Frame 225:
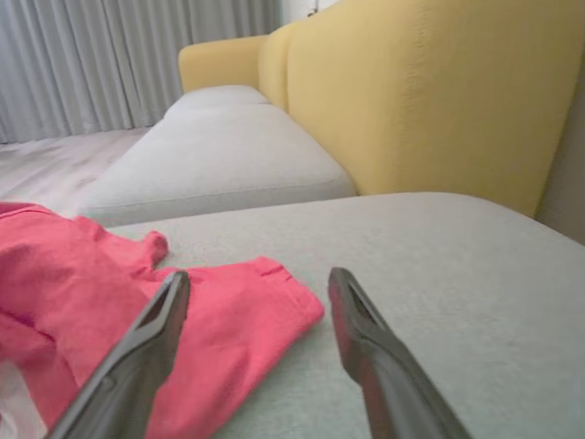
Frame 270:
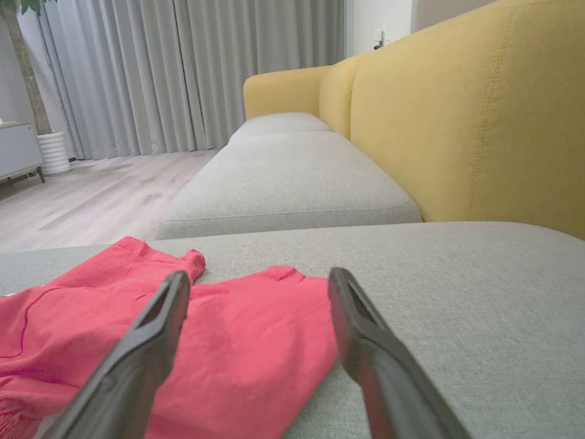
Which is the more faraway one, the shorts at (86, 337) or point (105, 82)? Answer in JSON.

{"estimate": "point (105, 82)"}

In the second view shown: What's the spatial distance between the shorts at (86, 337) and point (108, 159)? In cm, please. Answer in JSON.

{"estimate_cm": 400}

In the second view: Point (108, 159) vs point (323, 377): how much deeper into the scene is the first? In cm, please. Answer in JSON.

{"estimate_cm": 341}

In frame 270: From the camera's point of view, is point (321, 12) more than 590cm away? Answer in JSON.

{"estimate": false}

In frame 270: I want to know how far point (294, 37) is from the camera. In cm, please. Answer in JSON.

{"estimate_cm": 350}

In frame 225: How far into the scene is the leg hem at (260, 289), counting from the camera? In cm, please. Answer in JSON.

{"estimate_cm": 25}

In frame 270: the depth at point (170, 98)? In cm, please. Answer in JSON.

{"estimate_cm": 361}

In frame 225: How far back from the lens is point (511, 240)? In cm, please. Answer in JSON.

{"estimate_cm": 37}

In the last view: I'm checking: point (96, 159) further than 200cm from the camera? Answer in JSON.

{"estimate": true}

